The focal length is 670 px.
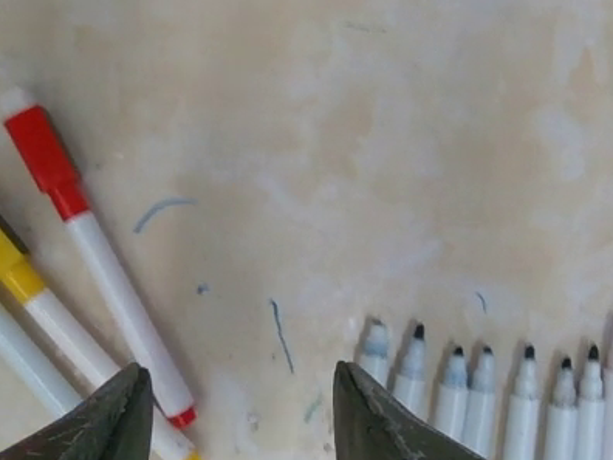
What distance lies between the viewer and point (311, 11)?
0.214 m

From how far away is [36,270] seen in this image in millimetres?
201

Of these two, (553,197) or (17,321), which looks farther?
(553,197)

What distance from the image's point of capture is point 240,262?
21.0cm

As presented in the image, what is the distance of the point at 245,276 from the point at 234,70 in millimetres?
64

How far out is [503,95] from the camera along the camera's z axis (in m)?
0.223

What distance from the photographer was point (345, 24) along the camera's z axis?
0.706 ft

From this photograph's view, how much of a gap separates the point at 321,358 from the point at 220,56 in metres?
0.100

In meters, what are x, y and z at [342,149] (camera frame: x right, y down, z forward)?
(0.011, -0.025, 0.215)

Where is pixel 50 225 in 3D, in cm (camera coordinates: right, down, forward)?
(-7.9, -0.1, 20.2)

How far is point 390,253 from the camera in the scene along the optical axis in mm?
217

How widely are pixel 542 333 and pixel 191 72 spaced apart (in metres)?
0.141

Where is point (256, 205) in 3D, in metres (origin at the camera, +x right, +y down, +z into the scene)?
(-0.016, -0.007, 0.211)

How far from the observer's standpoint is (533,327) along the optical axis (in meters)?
0.224

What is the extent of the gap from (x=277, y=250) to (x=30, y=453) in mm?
130

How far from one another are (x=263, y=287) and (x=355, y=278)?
2.9 centimetres

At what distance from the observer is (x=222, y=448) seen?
0.209 meters

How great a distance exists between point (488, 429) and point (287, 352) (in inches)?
2.76

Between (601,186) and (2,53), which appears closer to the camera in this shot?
(2,53)

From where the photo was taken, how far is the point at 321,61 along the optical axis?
0.214m

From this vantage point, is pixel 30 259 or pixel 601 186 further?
pixel 601 186
